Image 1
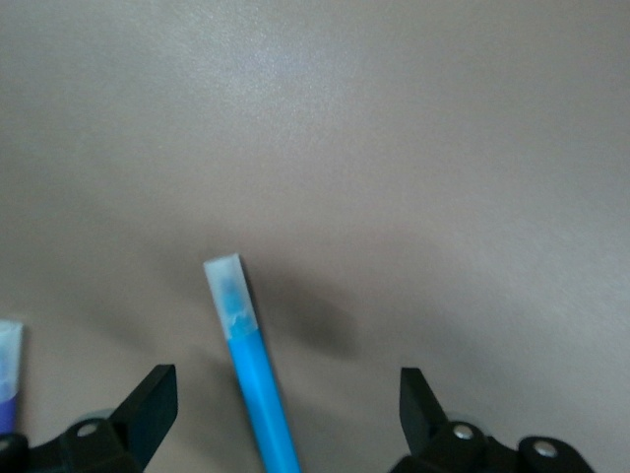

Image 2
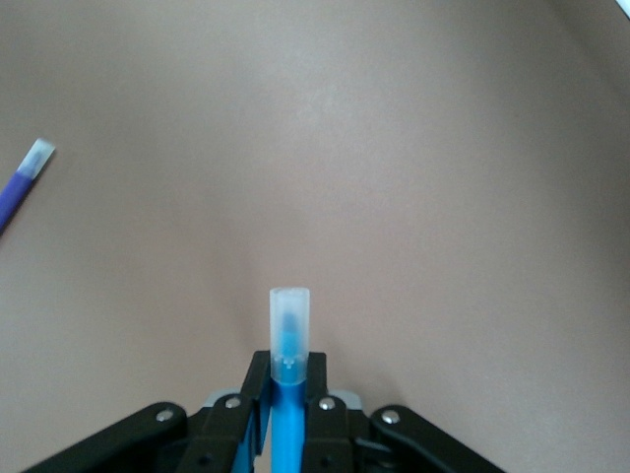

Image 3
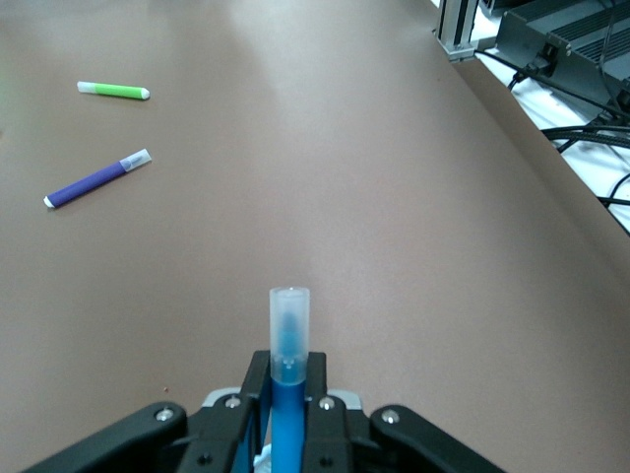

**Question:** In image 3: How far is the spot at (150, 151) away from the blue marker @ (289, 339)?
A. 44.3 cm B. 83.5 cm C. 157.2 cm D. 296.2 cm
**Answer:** A

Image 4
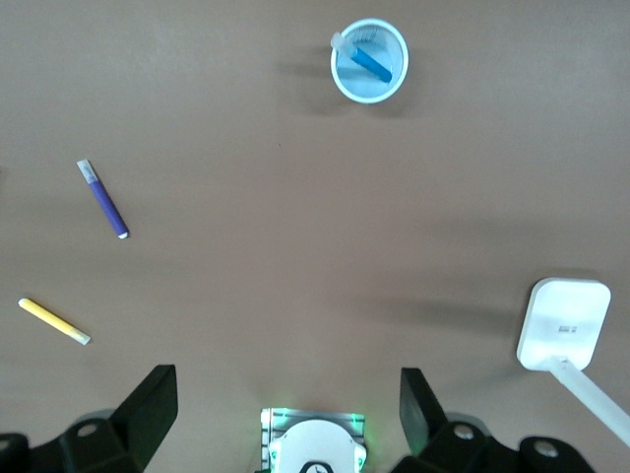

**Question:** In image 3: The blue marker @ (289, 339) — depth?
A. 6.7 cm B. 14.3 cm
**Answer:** B

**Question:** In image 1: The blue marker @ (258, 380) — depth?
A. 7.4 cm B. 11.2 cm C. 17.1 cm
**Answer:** C

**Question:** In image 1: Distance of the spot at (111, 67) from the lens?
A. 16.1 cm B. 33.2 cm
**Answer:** A

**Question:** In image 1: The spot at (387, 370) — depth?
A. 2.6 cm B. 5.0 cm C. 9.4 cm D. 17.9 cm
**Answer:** D

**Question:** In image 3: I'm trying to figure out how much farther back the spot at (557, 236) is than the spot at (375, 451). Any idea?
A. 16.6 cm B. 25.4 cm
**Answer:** B

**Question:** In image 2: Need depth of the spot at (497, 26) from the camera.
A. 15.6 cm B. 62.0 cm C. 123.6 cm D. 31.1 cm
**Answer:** D

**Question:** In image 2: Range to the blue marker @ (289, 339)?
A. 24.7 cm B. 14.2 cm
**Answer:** B

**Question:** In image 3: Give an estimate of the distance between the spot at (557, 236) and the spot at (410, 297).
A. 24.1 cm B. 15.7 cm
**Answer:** B

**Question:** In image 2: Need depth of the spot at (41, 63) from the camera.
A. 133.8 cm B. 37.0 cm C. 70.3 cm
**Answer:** B

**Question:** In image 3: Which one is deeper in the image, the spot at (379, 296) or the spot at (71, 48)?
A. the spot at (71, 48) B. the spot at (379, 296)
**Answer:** A

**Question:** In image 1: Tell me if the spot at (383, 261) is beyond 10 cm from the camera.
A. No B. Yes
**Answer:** B

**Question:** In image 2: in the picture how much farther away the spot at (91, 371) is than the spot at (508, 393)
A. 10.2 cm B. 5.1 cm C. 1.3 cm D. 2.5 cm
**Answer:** B

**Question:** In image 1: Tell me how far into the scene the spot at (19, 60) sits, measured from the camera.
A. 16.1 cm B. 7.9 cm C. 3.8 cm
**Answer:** A

